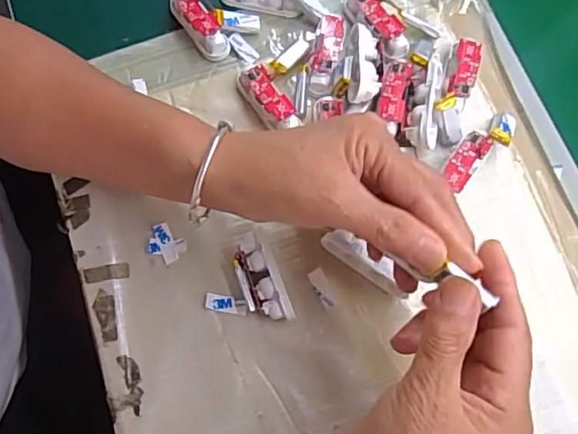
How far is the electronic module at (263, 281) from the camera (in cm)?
34.6
